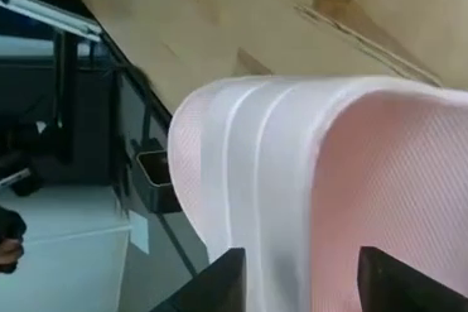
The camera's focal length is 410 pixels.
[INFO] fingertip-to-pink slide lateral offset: 0.7 cm to the left.
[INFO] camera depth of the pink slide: 11.0 cm.
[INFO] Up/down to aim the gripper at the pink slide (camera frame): Up.
